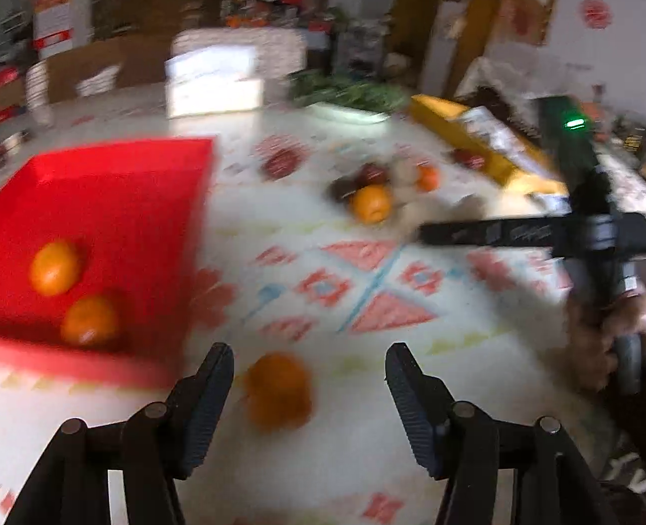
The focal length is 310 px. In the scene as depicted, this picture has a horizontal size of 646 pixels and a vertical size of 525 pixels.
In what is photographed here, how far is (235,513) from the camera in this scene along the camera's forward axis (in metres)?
0.099

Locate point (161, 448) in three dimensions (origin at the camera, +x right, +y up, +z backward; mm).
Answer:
(-40, -46, -59)

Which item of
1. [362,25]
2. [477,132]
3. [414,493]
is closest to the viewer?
[414,493]

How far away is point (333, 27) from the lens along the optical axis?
3082 mm

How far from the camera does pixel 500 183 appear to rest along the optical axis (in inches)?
15.38

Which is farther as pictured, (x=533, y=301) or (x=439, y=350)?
(x=533, y=301)

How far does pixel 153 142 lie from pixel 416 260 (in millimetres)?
266

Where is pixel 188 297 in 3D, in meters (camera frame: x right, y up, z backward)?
(-0.079, -0.020, -0.170)

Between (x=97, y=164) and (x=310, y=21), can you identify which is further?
(x=310, y=21)

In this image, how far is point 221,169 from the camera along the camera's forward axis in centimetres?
29.3

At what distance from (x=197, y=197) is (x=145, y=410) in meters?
0.156

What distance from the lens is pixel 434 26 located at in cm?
228.9

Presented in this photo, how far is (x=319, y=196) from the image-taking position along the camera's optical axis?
28.2 cm

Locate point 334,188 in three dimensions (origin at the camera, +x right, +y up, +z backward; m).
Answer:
(0.010, 0.063, -0.261)

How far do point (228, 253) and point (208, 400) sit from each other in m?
0.142

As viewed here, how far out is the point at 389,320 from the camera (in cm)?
19.3

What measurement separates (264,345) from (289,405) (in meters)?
0.054

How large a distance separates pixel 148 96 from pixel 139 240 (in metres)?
0.458

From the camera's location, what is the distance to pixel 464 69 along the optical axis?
2140 millimetres

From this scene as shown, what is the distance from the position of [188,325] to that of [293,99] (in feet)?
1.590

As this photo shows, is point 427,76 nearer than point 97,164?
No

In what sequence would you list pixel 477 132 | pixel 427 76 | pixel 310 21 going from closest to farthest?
1. pixel 477 132
2. pixel 310 21
3. pixel 427 76

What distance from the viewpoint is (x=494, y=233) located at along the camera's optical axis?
159mm
